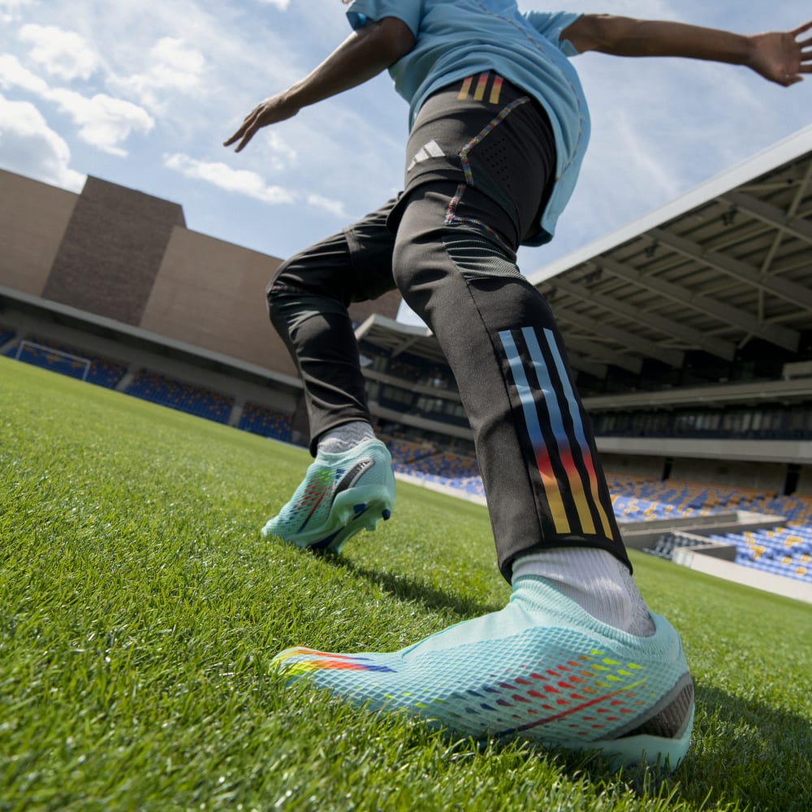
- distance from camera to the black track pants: 4 ft
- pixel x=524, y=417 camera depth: 4 ft
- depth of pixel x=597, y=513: 4 ft
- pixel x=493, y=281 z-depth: 4 ft
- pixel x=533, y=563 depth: 4 ft
